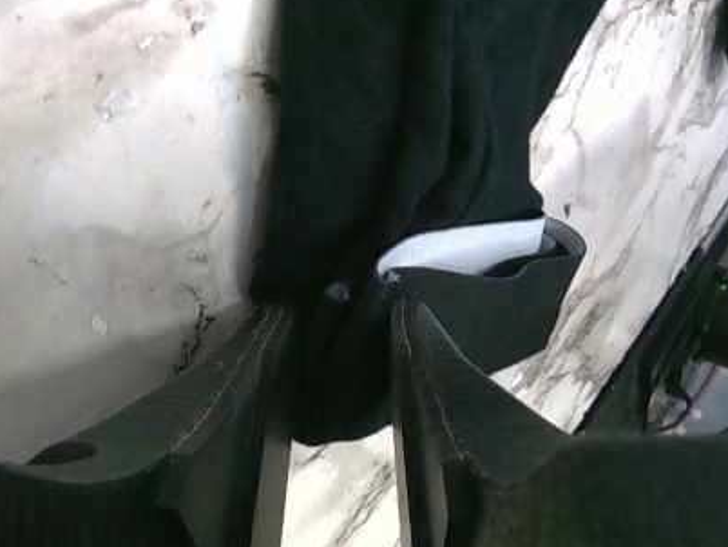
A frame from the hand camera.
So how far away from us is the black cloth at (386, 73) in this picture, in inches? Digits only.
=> 5.2
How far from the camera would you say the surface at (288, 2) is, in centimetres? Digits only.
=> 12.4
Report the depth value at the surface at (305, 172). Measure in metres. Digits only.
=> 0.135
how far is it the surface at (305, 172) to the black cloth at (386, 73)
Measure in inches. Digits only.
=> 1.0
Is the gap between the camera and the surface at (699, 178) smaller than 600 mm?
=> Yes.
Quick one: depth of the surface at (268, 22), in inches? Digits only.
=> 5.0
